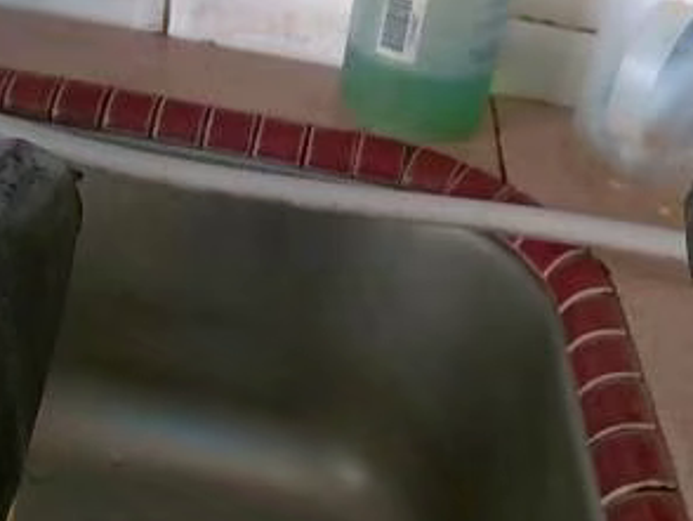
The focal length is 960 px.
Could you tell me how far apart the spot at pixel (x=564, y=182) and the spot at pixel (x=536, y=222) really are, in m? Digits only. 0.042
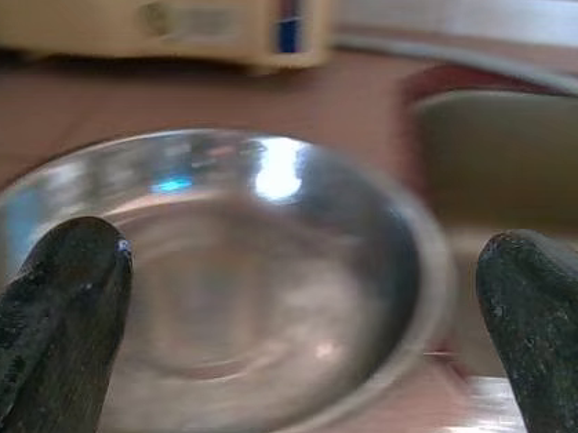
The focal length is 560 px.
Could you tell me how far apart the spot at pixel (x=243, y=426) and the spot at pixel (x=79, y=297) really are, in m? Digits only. 0.106
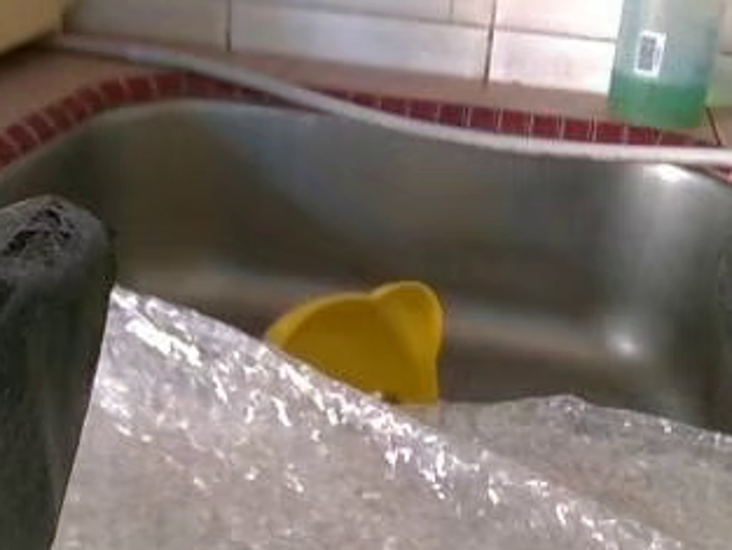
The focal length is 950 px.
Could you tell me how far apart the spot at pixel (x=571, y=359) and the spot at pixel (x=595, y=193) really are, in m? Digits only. 0.108
